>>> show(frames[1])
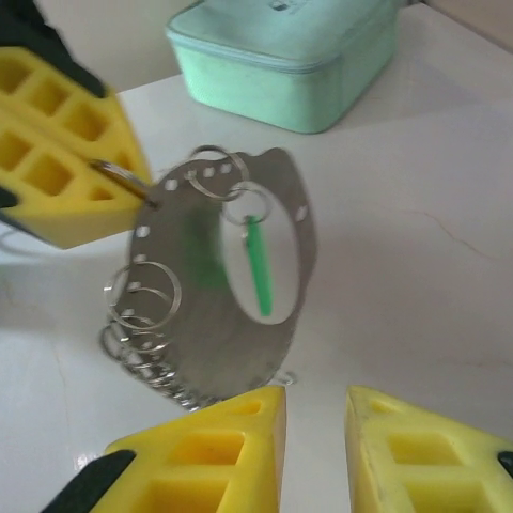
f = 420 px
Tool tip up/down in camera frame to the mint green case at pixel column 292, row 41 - up
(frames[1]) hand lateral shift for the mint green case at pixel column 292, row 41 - left by 25 millimeters
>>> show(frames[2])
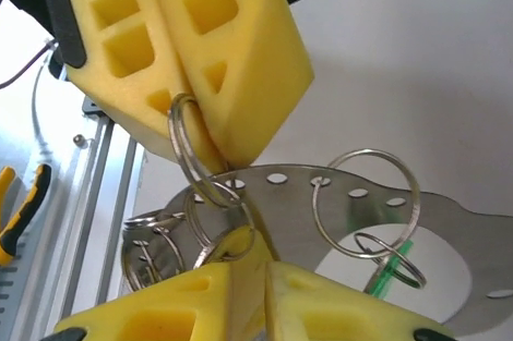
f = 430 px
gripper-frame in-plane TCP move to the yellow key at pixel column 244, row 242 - left by 1 millimeter, up by 7 millimeters
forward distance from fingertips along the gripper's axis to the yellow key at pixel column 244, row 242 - 6 millimeters
